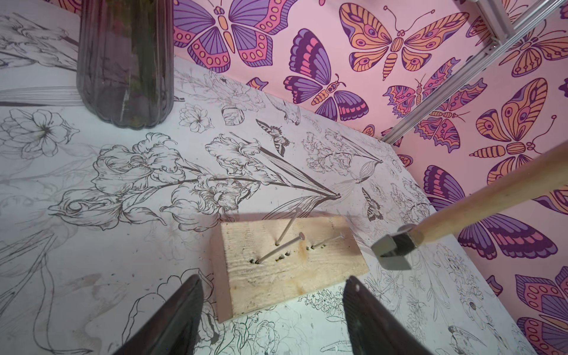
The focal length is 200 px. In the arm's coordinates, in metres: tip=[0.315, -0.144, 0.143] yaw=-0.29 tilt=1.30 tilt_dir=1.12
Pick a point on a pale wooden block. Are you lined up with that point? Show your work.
Pale wooden block: pixel (277, 285)
Going straight down, the gripper lands at: (201, 333)
Gap right in the image ≈ 0.055 m
Gap up in the image ≈ 0.034 m
Image right, in the arm's axes = (cos(yaw), sin(yaw)) = (cos(-0.29), sin(-0.29)) = (0.958, -0.286)
Image up, in the arm's axes = (-sin(yaw), cos(yaw)) = (0.286, 0.958)
Move = gap right × image right + gap up × image up = 0.055 × (0.958, -0.286) + 0.034 × (0.286, 0.958) = (0.062, 0.017) m
Goal = tip + move = (0.315, -0.144) + (0.062, 0.017) = (0.377, -0.127) m
Length of the move = √(0.062² + 0.017²) = 0.064 m
Lined up (within 0.02 m)? 0.064 ≥ 0.02, so no
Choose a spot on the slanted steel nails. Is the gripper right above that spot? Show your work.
Slanted steel nails: pixel (280, 248)
Going straight down, the gripper lands at: (201, 333)
Gap right in the image ≈ 0.058 m
Gap up in the image ≈ 0.069 m
Image right, in the arm's axes = (cos(yaw), sin(yaw)) = (cos(-0.29), sin(-0.29)) = (0.958, -0.286)
Image up, in the arm's axes = (-sin(yaw), cos(yaw)) = (0.286, 0.958)
Move = gap right × image right + gap up × image up = 0.058 × (0.958, -0.286) + 0.069 × (0.286, 0.958) = (0.075, 0.050) m
Goal = tip + move = (0.315, -0.144) + (0.075, 0.050) = (0.390, -0.094) m
Length of the move = √(0.075² + 0.050²) = 0.090 m
Lined up (within 0.02 m)? 0.090 ≥ 0.02, so no
